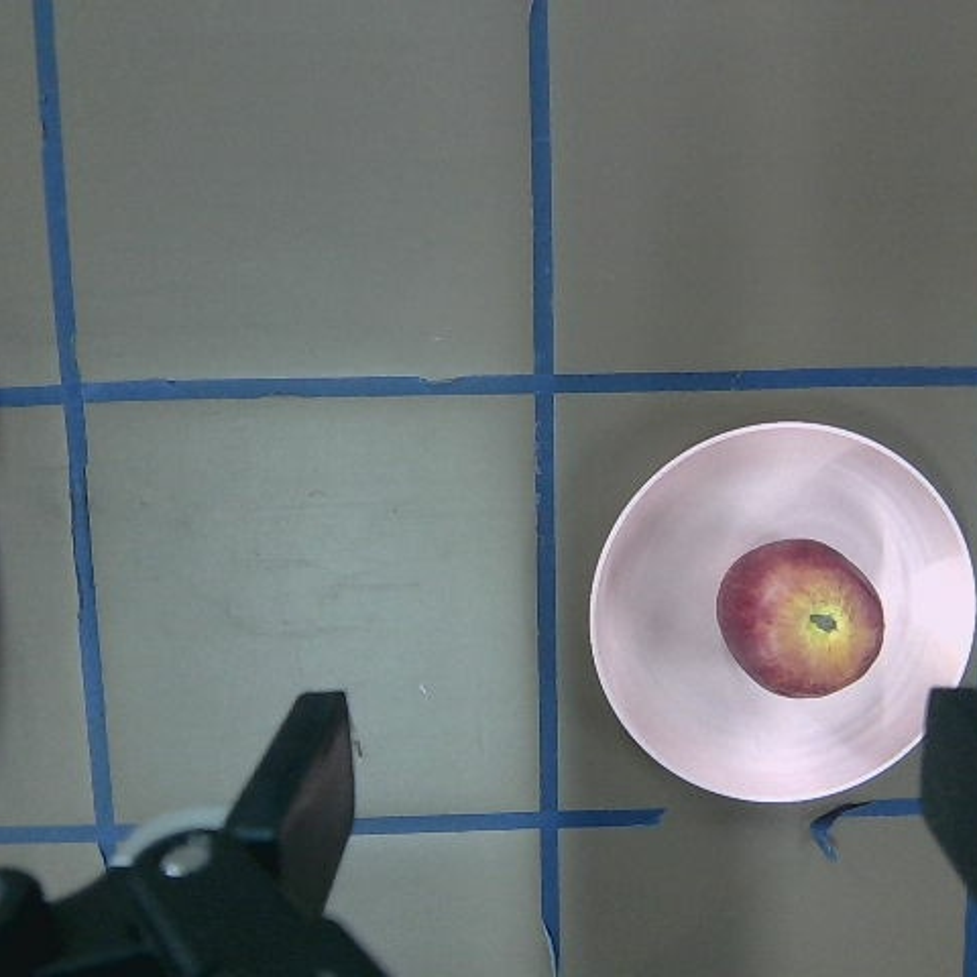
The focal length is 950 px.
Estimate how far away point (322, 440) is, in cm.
48.8
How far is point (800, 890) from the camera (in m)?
0.530
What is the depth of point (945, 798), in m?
0.136
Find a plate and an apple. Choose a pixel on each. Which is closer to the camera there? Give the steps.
Plate: pixel (790, 479), depth ~ 49.3 cm
Apple: pixel (800, 615), depth ~ 43.3 cm
Depths: 43.3 < 49.3
Closer: apple
